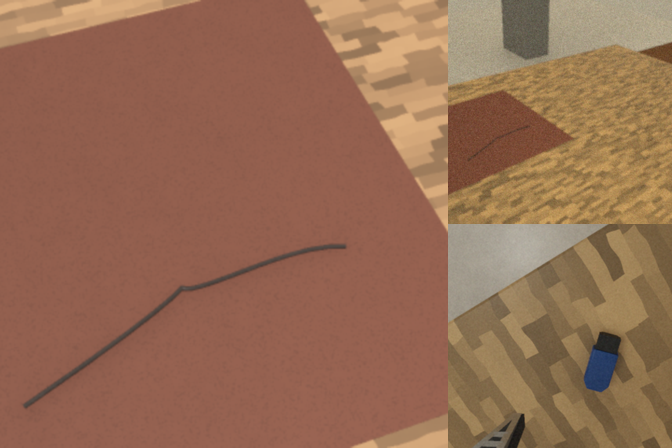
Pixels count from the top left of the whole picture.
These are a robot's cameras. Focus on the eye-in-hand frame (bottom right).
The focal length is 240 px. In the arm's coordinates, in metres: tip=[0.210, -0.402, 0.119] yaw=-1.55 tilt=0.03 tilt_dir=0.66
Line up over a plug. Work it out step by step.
Plug: at (602, 362)
Going straight down, the gripper lands at: (606, 375)
Offset right in the image ≈ -0.003 m
Offset up in the image ≈ 0.010 m
Image right, in the arm's axes = (cos(yaw), sin(yaw)) = (cos(-1.55), sin(-1.55)) = (0.021, -1.000)
Image up, in the arm's axes = (-sin(yaw), cos(yaw)) = (1.000, 0.021)
Move = offset right × image right + offset up × image up = -0.003 × (0.021, -1.000) + 0.010 × (1.000, 0.021) = (0.010, 0.003) m
Goal = tip + move = (0.210, -0.402) + (0.010, 0.003) = (0.220, -0.399) m
Distance to move = √(0.010² + 0.003²) = 0.010 m
Lined up to begin with (within 0.02 m)? 0.010 < 0.02, so yes
